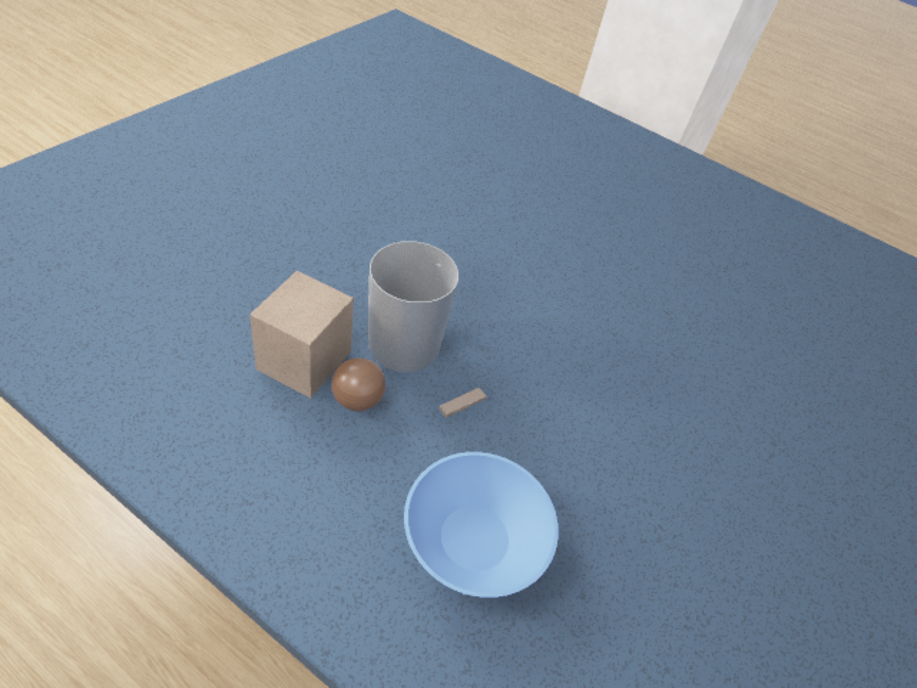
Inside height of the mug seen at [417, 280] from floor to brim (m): 0.12
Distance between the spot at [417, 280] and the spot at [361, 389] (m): 0.16
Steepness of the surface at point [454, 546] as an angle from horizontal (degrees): 0
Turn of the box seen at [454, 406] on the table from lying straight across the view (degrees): 34
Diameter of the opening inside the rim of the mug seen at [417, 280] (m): 0.09
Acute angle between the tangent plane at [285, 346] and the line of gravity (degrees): 0
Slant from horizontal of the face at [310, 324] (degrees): 0
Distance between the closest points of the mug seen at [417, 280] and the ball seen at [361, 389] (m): 0.03
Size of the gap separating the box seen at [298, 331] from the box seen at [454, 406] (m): 0.12
